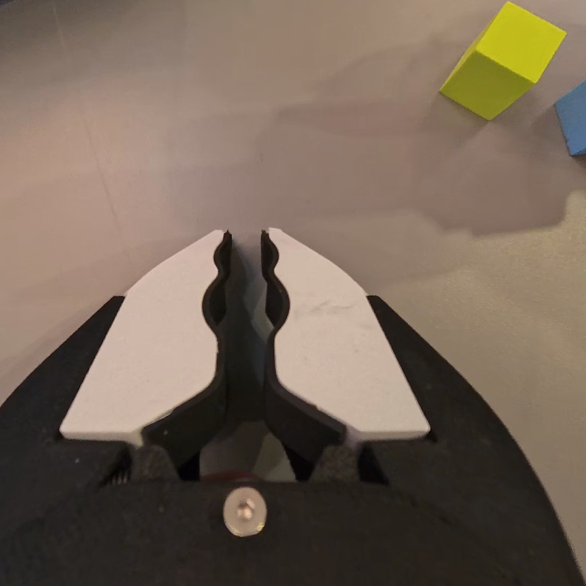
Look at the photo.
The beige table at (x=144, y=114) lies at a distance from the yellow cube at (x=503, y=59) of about 5.6 in.
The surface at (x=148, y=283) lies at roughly 3.7 in from the camera.
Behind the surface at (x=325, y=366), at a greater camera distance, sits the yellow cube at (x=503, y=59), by 2.3 in.
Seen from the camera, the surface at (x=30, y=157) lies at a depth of 5.3 in.
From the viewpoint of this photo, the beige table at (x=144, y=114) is 5.6 in away.
